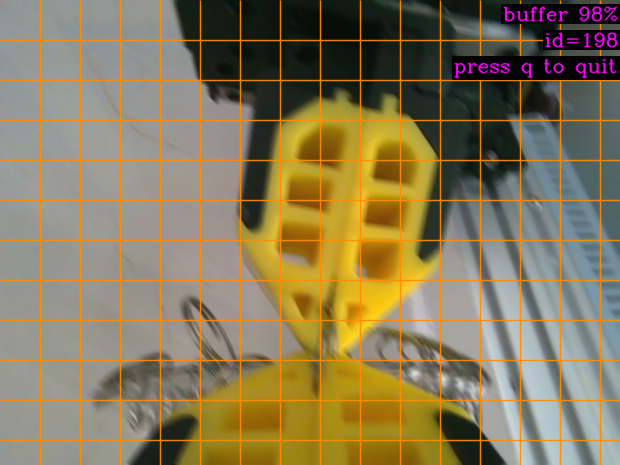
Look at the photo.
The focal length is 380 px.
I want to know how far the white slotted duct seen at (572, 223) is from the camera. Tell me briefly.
Depth: 317 mm.
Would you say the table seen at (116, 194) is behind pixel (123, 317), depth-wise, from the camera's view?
yes
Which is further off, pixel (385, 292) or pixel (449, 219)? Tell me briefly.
I think pixel (449, 219).
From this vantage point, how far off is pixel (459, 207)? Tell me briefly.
I'd estimate 321 mm.
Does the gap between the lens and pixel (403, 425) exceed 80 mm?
no
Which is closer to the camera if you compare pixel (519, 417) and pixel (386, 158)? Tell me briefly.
That's pixel (386, 158).
